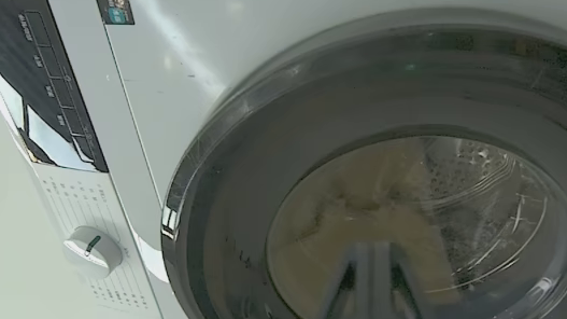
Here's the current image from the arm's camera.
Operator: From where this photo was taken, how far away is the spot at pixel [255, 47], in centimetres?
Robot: Its depth is about 42.0 centimetres.
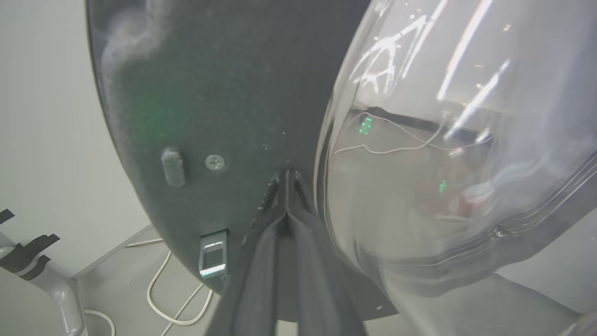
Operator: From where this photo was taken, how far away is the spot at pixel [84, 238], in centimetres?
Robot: Its depth is about 50.6 centimetres.
